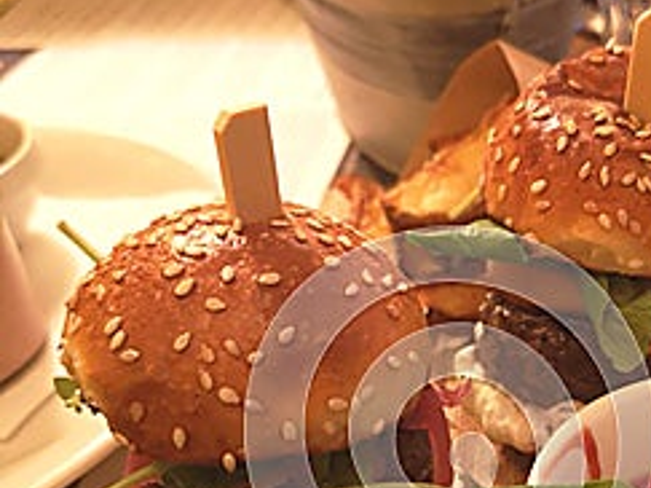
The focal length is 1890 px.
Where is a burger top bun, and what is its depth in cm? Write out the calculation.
Position in the image: (218, 325)
Endpoints: (65, 363), (413, 293)
Size in pixels = sqrt((413 - 65)^2 + (363 - 293)^2) = 355 px
Real size: about 7.1 cm
Distance from the camera = focal length * real size / size in pixels = 1890 * 7.1 / 355 = 37.8 cm
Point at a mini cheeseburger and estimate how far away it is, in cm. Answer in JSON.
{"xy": [196, 446], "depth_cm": 37.1}
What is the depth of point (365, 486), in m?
0.377
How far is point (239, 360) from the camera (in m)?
0.370
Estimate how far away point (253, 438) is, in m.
0.368
